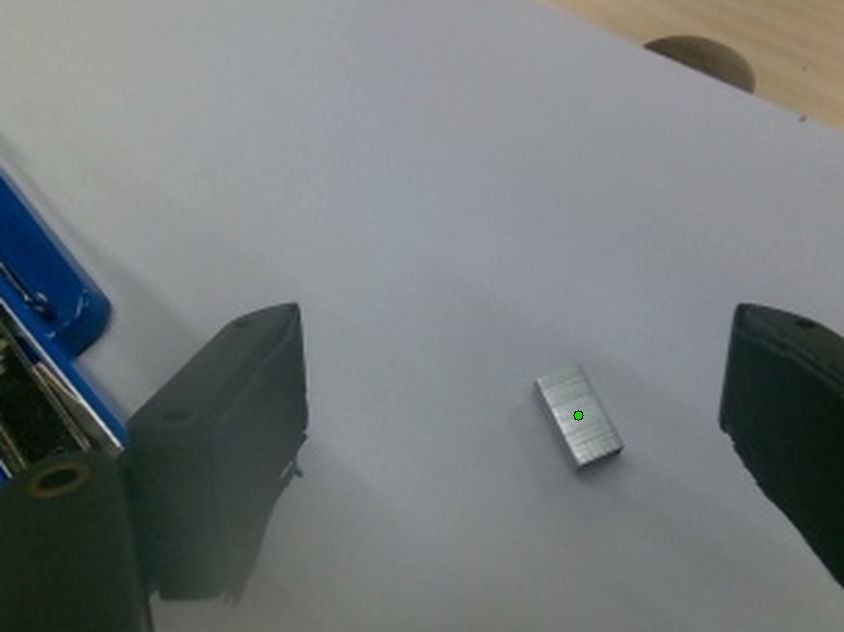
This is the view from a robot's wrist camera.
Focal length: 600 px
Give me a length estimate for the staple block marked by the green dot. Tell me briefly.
About 1.0 in.
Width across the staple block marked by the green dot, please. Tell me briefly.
Something like 0.5 in.
